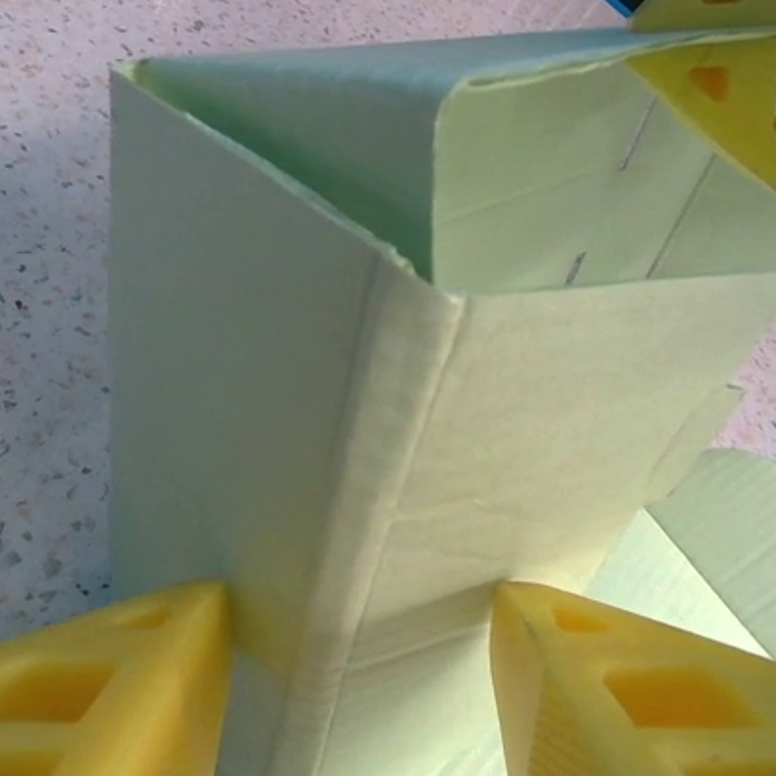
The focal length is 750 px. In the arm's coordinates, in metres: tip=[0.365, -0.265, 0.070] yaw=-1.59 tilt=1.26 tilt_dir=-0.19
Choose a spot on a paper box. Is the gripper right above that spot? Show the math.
Paper box: pixel (437, 306)
Spot straight below the gripper: (360, 620)
Error right in the image ≈ -0.016 m, ignoring height (the point only appears right of the landing spot because of the viewpoint)
Error up in the image ≈ 0.007 m
Image right, in the arm's axes = (cos(yaw), sin(yaw)) = (cos(-1.59), sin(-1.59)) = (-0.019, -1.000)
Image up, in the arm's axes = (-sin(yaw), cos(yaw)) = (1.000, -0.019)
Move = error right × image right + error up × image up = -0.016 × (-0.019, -1.000) + 0.007 × (1.000, -0.019) = (0.007, 0.016) m
Goal = tip + move = (0.365, -0.265) + (0.007, 0.016) = (0.372, -0.249) m
Length of the move = √(0.007² + 0.016²) = 0.017 m
Lined up (within 0.02 m)? 0.017 < 0.02, so yes
